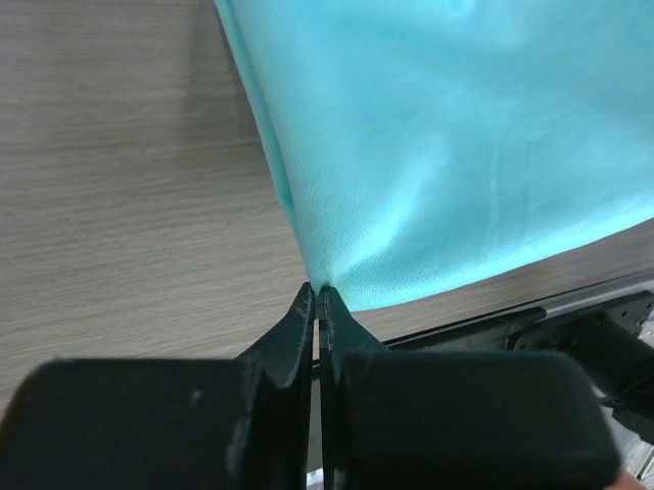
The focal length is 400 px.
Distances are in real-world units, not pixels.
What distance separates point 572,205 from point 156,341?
0.235 meters

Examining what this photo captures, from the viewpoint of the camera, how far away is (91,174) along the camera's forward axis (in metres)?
0.184

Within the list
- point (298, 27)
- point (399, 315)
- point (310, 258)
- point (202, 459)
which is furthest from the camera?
point (399, 315)

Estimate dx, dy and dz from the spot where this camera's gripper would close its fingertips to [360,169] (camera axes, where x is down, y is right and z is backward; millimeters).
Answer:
(-50, 17, -17)

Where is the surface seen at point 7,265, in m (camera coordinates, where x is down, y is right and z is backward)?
(0.009, -0.152, -0.188)

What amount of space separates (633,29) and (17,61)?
0.302 meters

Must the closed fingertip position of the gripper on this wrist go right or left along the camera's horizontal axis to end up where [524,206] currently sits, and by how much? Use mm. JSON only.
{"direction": "right", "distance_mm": 95}

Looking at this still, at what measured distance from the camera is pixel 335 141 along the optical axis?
0.166 meters

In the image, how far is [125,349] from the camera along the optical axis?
9.08 inches

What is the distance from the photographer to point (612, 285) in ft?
1.307

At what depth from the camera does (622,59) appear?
0.215 meters

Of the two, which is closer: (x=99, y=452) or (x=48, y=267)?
(x=99, y=452)

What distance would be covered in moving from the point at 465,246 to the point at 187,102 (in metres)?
0.143

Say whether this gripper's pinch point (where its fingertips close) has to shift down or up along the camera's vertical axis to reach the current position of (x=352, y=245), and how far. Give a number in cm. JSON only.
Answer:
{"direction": "up", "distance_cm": 1.9}

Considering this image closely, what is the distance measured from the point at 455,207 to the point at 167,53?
144 millimetres

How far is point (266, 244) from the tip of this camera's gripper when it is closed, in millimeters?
93

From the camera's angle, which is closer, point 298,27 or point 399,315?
point 298,27

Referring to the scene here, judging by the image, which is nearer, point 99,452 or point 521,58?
point 99,452

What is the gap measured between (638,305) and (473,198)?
1.193 ft

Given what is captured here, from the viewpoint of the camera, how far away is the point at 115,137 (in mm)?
181

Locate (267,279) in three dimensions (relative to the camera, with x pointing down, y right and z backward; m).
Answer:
(0.020, -0.037, -0.245)

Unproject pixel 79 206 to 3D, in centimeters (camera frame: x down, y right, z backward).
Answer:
(-1.9, -11.8, -18.8)

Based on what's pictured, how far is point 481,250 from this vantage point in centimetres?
17.8

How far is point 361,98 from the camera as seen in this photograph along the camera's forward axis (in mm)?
182

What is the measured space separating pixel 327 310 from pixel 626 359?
36.2 cm

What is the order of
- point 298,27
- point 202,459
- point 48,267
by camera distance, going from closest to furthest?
point 202,459 → point 298,27 → point 48,267

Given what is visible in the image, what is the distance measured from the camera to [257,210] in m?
0.223
